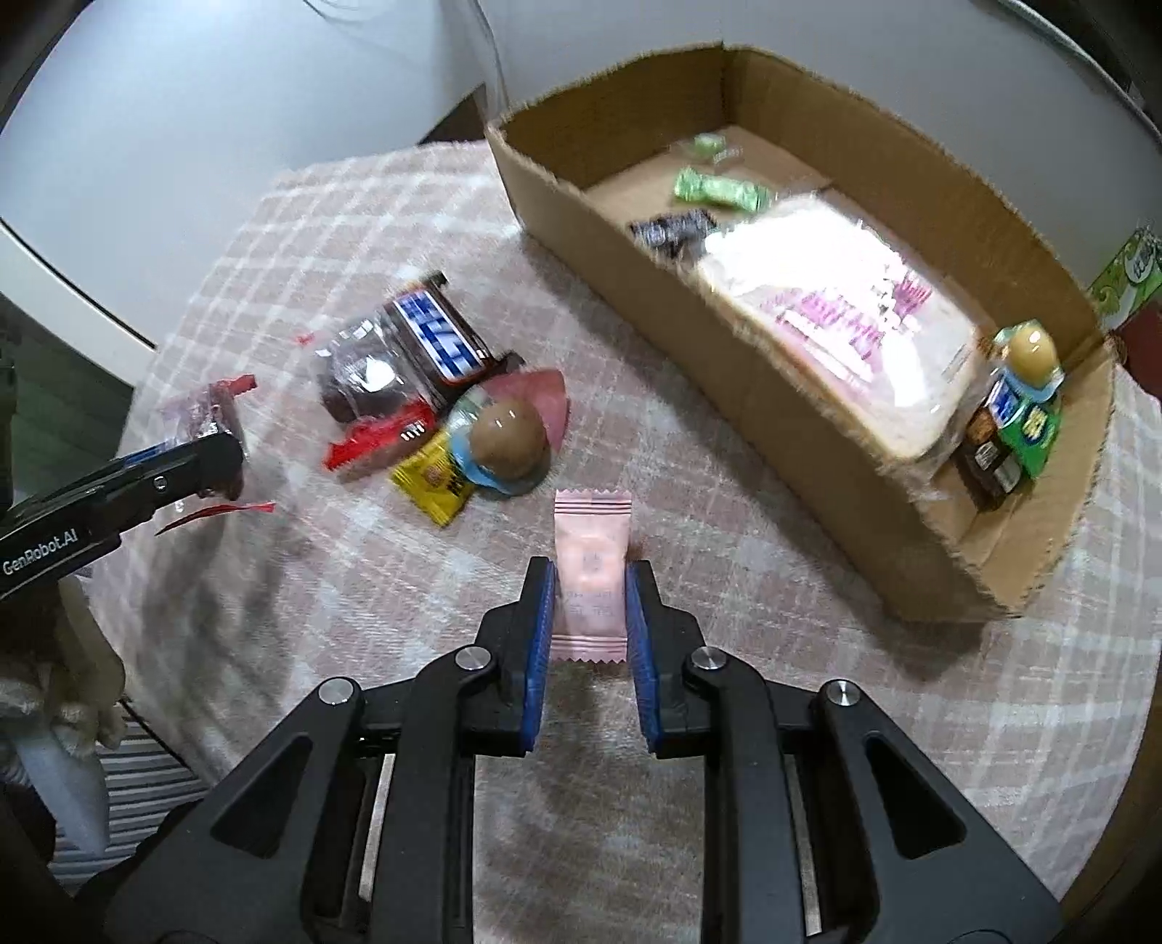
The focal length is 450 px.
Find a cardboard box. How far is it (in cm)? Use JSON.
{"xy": [587, 162], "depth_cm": 18.9}
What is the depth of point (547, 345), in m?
0.180
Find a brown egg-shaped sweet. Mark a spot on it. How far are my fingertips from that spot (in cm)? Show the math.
Where the fingertips would meet: pixel (588, 582), depth ≈ 12.9 cm
Brown egg-shaped sweet: pixel (506, 441), depth ≈ 14.9 cm
Forward = object depth - fingertip depth = 14.9 - 12.9 = 2.0 cm
Right of the fingertips ≈ -2.7 cm
Down from the fingertips ≈ -4.3 cm
Total distance = sqrt(forward^2 + right^2 + down^2) = sqrt(2.0^2 + (-2.7)^2 + (-4.3)^2) = 5.5 cm
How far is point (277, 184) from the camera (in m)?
0.282
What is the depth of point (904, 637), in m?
0.124
